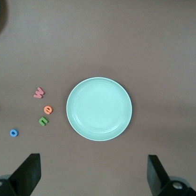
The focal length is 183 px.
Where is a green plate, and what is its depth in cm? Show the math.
Position in the image: (99, 109)
Endpoints: (66, 109), (132, 109)
Apparent size = 132 - 66 = 66 px
Physical size: about 19.9 cm
Depth = focal length * physical size / apparent size = 183 * 19.9 / 66 = 55.2 cm
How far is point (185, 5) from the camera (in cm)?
51.0
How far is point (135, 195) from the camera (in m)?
0.620
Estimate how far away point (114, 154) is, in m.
0.599
